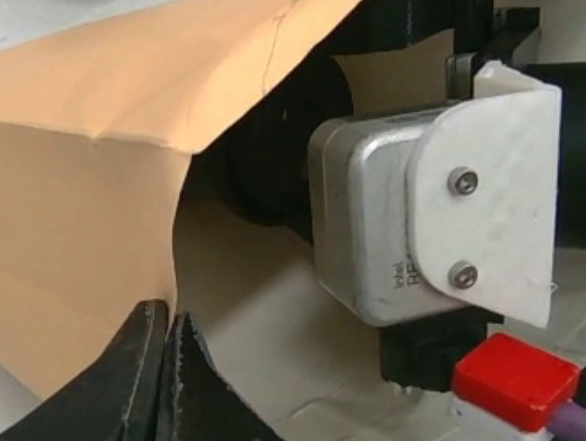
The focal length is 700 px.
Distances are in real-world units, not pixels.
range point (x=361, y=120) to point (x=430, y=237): 3.1 cm
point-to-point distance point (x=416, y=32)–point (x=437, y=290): 8.7 cm
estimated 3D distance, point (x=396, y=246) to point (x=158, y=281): 5.0 cm
